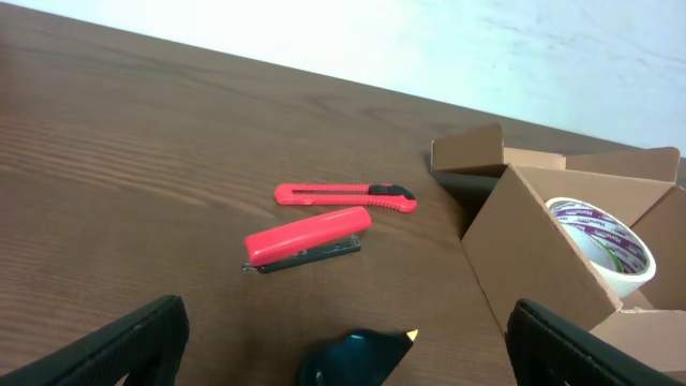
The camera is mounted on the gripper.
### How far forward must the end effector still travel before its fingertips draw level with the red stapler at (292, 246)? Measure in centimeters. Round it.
15 cm

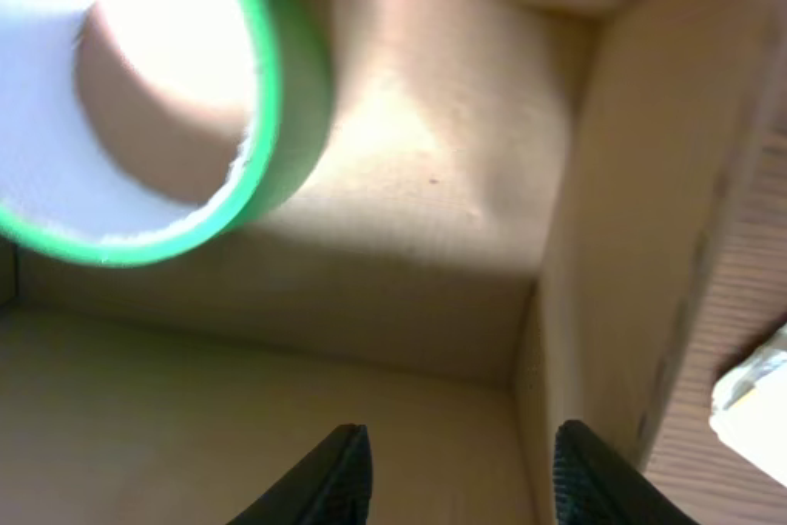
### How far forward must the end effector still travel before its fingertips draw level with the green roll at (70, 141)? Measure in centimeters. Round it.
8 cm

